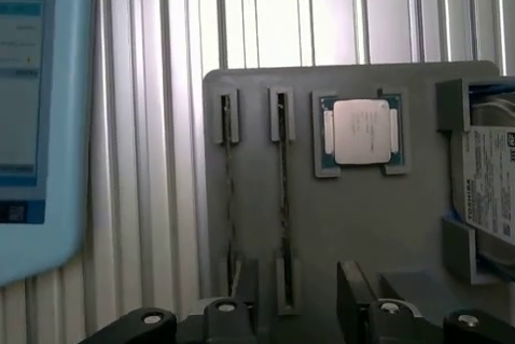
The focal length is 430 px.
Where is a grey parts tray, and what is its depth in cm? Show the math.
Position in the image: (375, 216)
Edges: (199, 215), (449, 205)
Size in the image = √((449 − 199)² + (215 − 205)²) = 250 px
Actual size ≈ 17.4 cm
Depth = focal length × actual size / size in the image = 430 × 17.4 / 250 = 29.9 cm
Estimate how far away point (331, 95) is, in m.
0.28
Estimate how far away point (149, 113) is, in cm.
30.0
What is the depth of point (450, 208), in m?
0.29
